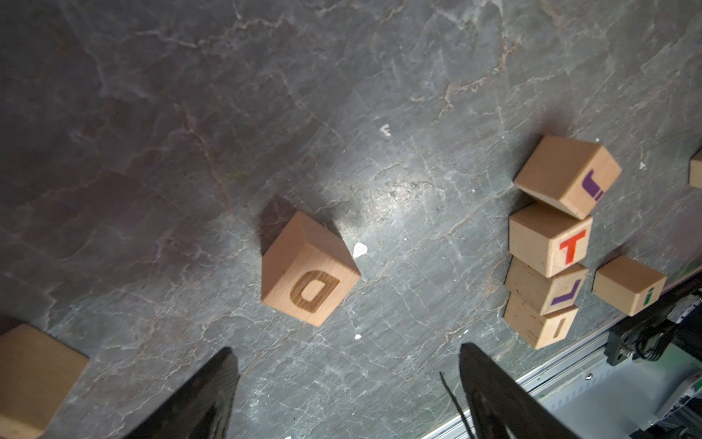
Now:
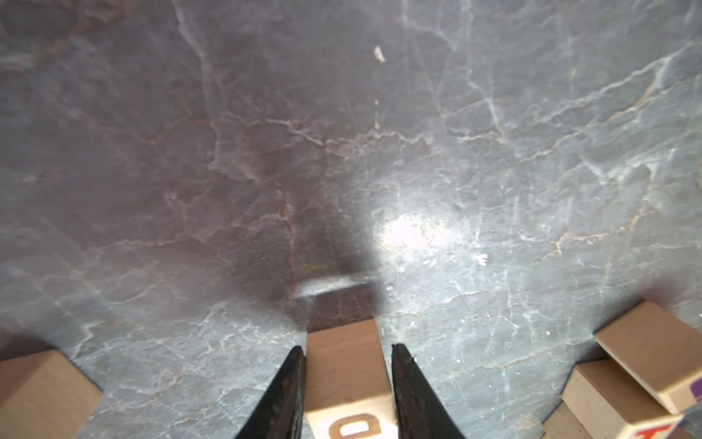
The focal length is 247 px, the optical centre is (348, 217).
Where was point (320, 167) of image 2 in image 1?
[203, 70]
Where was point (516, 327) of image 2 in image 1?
[442, 192]
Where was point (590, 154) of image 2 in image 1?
[439, 1]
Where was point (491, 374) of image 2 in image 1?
[439, 244]
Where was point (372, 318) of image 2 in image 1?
[310, 214]
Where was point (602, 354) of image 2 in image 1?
[527, 199]
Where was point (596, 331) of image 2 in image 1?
[514, 178]
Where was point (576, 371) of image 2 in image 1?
[511, 221]
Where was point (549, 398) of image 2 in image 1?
[500, 256]
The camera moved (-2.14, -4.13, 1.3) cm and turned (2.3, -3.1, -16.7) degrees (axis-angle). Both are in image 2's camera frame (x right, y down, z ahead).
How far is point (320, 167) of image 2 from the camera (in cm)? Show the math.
Match in image 1: (203, 70)
Lens distortion: small, but non-square pixels can throw off triangulation
Depth: about 7.7 cm
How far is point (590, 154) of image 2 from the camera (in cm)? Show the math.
Match in image 1: (439, 1)
Lens distortion: small, but non-square pixels can throw off triangulation
Depth: about 8.5 cm
